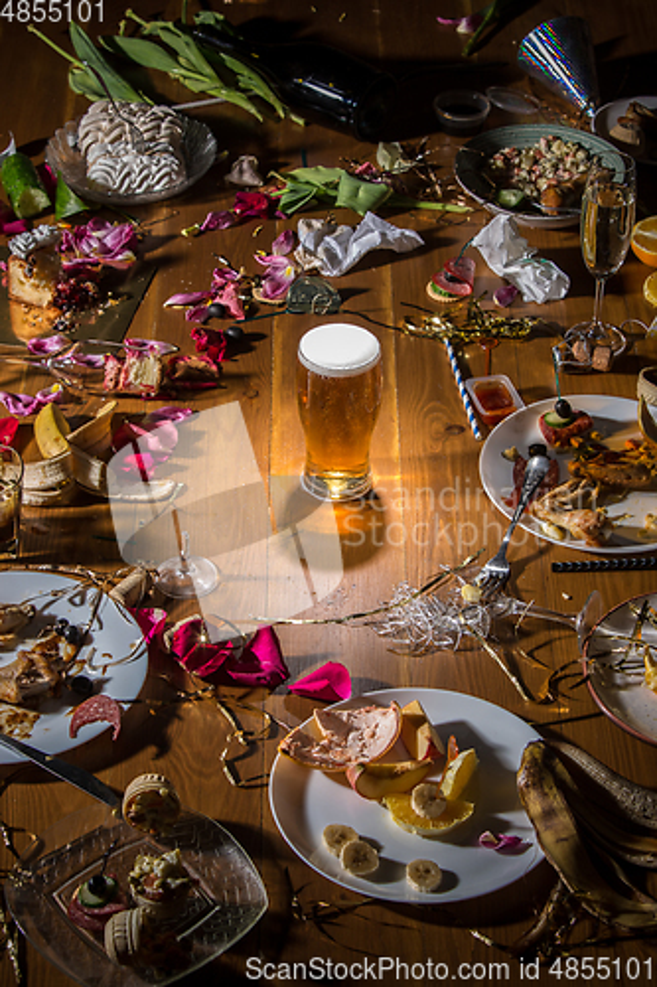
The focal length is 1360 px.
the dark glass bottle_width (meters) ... 0.1
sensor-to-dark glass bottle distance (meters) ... 1.8
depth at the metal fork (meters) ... 1.3
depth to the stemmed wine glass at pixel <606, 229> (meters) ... 1.4
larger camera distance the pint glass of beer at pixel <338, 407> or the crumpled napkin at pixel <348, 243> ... crumpled napkin
